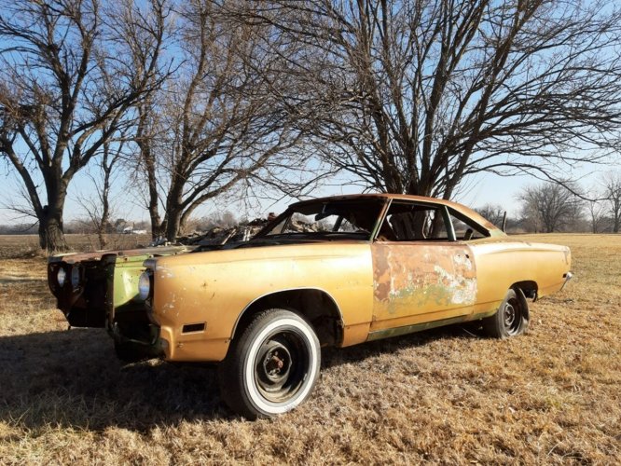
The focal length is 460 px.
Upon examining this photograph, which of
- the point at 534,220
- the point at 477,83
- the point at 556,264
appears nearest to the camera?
the point at 556,264

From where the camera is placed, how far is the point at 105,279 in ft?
10.8

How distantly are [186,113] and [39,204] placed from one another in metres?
11.5

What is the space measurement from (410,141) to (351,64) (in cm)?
177

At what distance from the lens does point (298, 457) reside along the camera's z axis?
238 cm

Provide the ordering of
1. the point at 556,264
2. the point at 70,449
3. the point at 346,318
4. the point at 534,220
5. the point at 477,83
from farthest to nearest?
the point at 534,220
the point at 477,83
the point at 556,264
the point at 346,318
the point at 70,449

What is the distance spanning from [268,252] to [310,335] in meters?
0.63

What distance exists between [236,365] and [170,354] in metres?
0.39

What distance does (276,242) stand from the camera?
3758mm

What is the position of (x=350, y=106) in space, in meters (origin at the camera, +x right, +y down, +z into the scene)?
(0.63, -2.01, 7.23)

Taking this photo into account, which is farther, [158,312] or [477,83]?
[477,83]

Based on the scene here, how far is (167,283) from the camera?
8.18ft

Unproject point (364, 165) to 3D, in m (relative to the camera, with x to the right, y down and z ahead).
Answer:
(0.95, -1.20, 8.07)

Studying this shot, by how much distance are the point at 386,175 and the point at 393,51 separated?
2.07m

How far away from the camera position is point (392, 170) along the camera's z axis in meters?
7.94

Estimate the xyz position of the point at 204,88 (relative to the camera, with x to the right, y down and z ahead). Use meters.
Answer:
(-2.25, -3.08, 9.69)

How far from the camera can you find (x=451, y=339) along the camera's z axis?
4.70 metres

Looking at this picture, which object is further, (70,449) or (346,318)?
(346,318)

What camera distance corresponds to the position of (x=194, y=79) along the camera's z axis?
38.1ft

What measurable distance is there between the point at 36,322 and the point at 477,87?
24.2 feet

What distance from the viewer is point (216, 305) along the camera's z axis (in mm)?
2621

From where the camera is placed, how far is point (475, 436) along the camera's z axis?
8.45 ft

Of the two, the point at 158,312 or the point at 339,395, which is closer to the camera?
the point at 158,312
